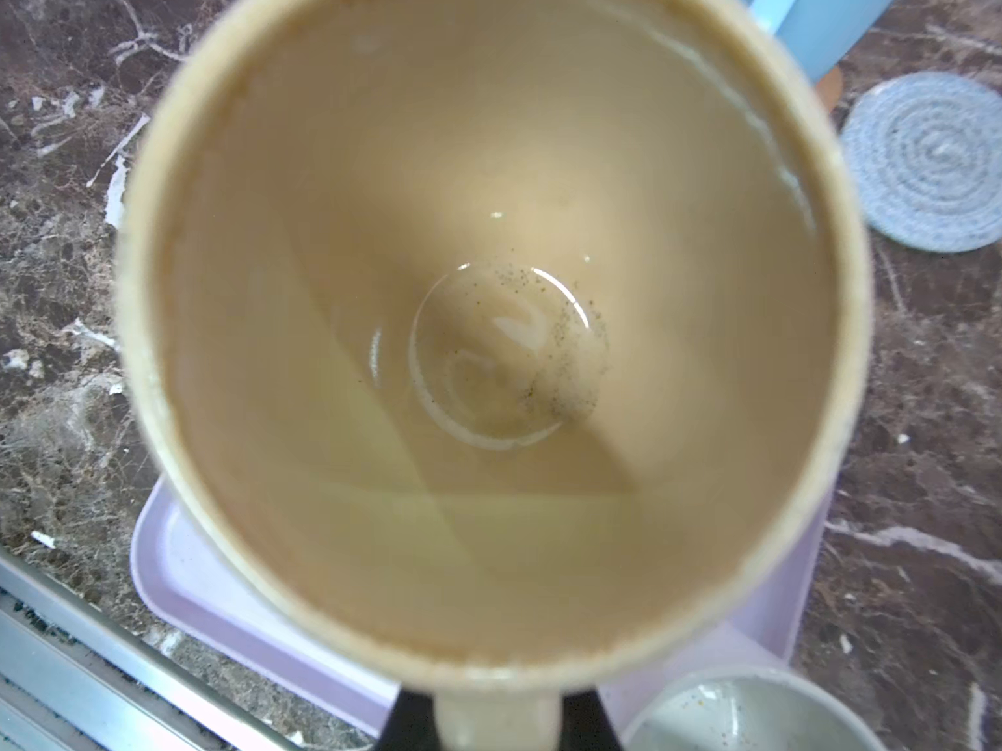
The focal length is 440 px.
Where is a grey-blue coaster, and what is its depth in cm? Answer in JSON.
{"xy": [940, 147], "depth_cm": 24.9}
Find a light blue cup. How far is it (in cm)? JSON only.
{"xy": [818, 17], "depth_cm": 17.6}
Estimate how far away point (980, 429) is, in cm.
22.6
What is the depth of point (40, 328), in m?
0.256
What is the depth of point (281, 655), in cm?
21.3
